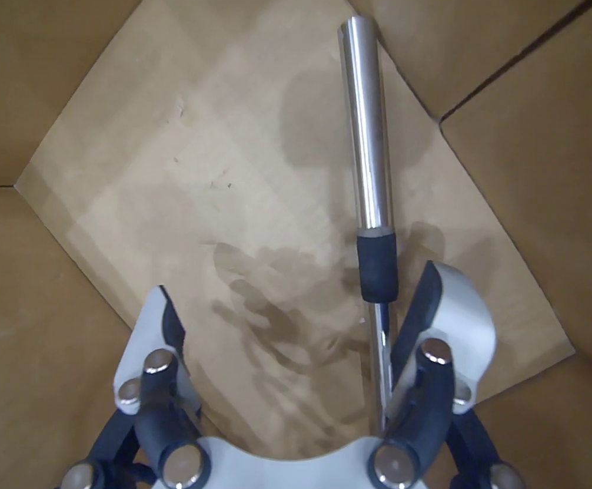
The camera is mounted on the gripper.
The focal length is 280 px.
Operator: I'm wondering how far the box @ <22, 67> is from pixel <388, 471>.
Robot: 225 mm
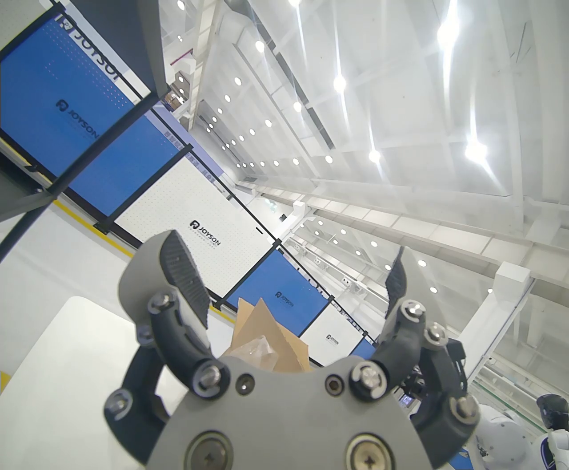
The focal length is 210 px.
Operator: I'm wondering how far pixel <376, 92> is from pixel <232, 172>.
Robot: 8830 mm
